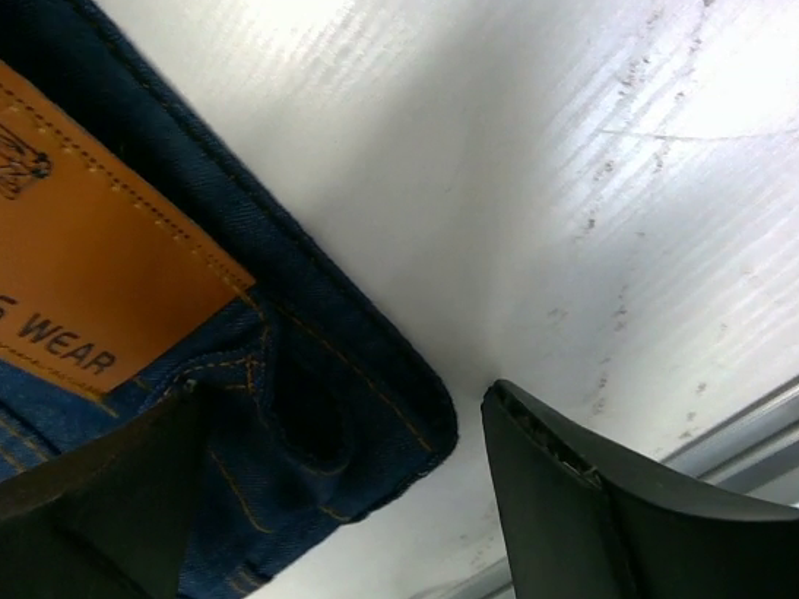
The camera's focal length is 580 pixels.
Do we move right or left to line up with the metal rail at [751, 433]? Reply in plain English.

Right, no doubt.

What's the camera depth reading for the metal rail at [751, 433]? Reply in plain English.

Depth: 14.4 centimeters.

